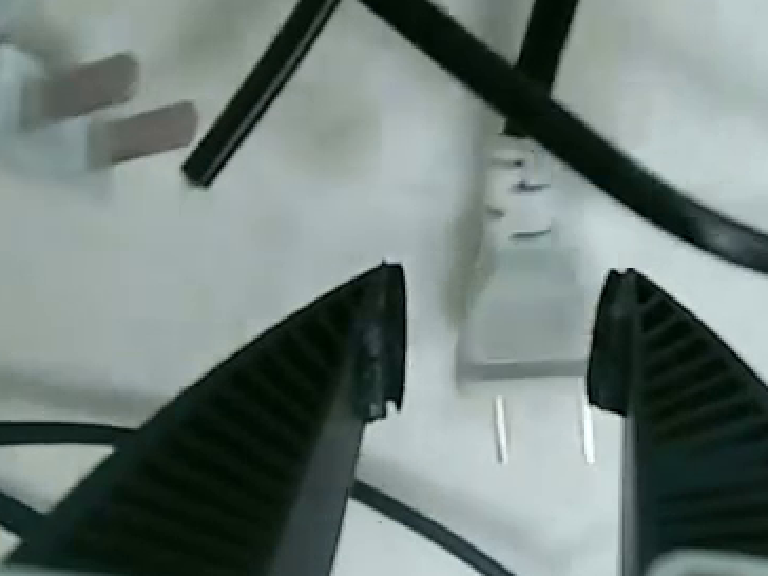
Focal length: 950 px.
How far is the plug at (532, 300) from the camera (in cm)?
13.3
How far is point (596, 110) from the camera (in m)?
0.126
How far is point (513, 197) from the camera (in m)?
0.130
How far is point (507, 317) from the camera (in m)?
0.132
